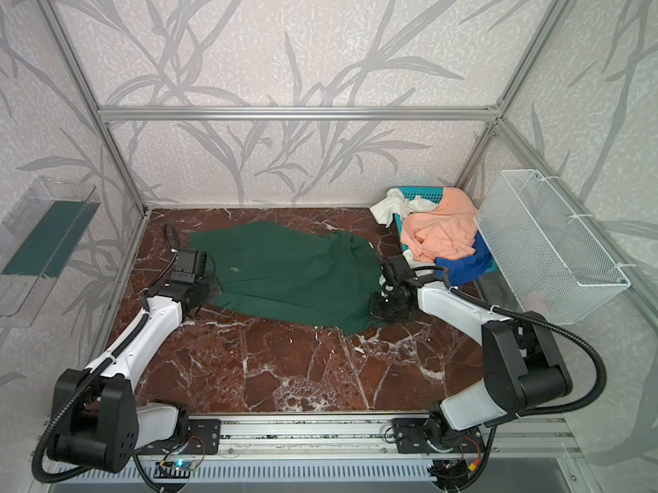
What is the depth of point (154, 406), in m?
0.602
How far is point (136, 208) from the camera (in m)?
1.242
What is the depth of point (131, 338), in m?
0.490
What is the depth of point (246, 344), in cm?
90.0
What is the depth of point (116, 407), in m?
0.408
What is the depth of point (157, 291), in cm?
60.4
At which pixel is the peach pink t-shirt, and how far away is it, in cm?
(446, 231), 103.5 cm
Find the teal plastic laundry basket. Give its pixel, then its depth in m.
(434, 195), 1.173 m
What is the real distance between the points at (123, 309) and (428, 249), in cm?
94.8
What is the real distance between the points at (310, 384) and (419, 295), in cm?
37.6
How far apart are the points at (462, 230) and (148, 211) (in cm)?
112.5
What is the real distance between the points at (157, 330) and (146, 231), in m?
0.721
